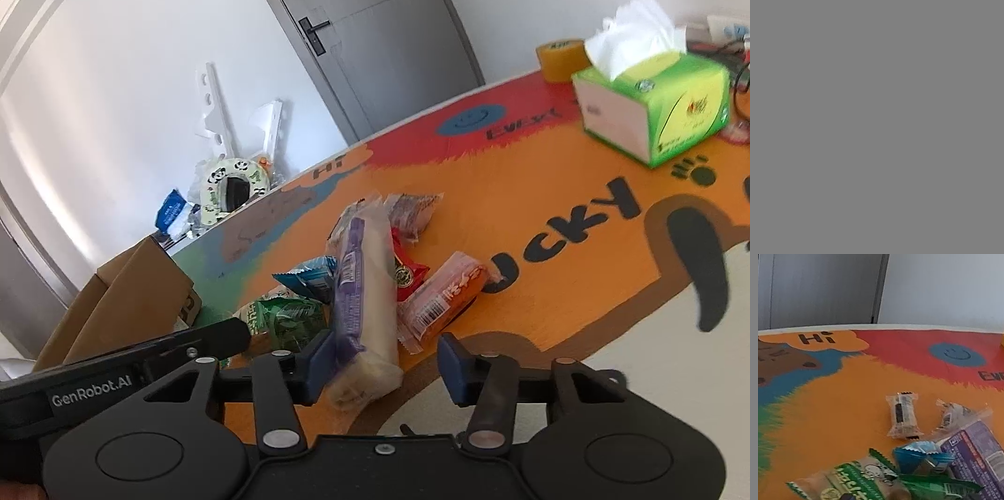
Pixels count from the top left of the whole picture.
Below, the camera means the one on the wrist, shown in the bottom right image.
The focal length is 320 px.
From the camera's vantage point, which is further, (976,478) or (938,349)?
(938,349)

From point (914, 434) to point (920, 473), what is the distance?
69mm

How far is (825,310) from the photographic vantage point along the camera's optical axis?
6.395 feet

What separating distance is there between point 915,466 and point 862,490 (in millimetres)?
42

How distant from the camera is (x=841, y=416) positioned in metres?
0.303

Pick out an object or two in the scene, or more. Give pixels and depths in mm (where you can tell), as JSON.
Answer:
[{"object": "light green biscuit packet", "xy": [852, 488]}, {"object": "blue packet", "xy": [922, 460], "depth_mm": 213}, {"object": "bright orange bench", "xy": [830, 422], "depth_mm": 292}]

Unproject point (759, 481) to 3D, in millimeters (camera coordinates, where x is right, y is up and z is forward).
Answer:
(-92, -74, 214)

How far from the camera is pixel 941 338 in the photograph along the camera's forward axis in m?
0.549

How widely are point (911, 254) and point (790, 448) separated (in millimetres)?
1616

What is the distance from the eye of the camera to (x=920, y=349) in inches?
19.14

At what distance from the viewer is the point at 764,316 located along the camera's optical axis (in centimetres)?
179.2

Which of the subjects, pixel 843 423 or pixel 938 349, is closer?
pixel 843 423

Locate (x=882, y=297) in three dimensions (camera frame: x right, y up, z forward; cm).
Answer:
(0.6, 51.7, 202.1)

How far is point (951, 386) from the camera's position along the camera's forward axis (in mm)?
392

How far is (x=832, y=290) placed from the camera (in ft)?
6.230

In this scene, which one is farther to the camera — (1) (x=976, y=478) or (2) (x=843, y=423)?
(2) (x=843, y=423)

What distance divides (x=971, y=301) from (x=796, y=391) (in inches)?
43.26

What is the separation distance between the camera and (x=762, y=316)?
1.783 m
